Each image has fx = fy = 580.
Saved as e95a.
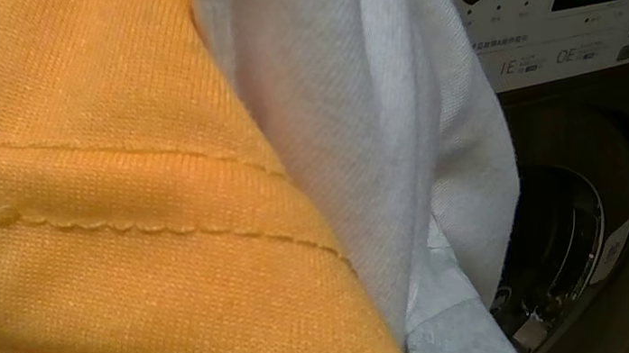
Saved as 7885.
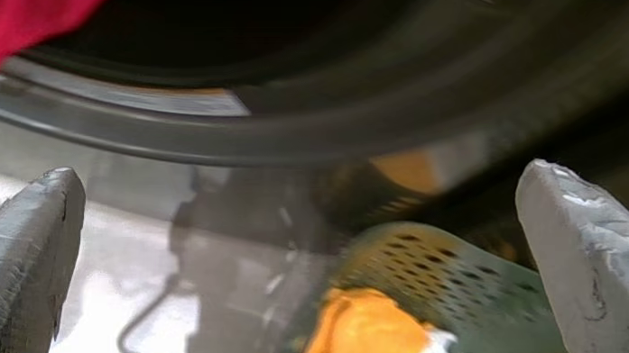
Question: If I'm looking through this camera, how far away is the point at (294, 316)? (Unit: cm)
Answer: 77.1 cm

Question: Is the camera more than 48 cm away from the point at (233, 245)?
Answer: yes

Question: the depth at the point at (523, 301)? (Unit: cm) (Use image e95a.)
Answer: 79.9 cm

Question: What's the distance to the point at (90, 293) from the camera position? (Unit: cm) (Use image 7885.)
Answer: 73.5 cm

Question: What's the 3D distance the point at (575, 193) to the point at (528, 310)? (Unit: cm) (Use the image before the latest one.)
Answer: 20.5 cm

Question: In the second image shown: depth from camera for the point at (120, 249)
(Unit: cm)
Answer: 76.0 cm

